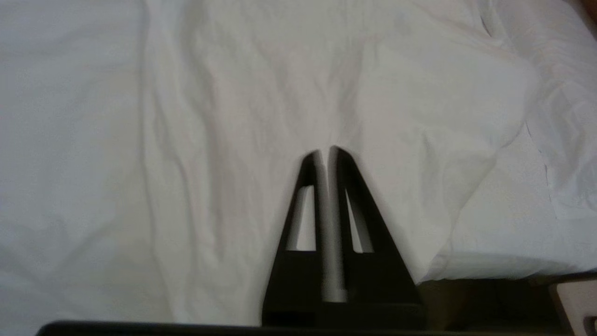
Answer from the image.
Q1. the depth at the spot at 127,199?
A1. Maybe 32.9 cm.

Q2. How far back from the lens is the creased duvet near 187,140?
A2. I'd say 36.8 cm.

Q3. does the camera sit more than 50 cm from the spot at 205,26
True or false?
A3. False.

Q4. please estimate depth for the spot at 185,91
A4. The camera is 39.0 cm from the spot at 185,91.

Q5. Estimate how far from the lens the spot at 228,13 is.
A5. Close to 40.5 cm.

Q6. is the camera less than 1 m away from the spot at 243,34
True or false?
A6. True.

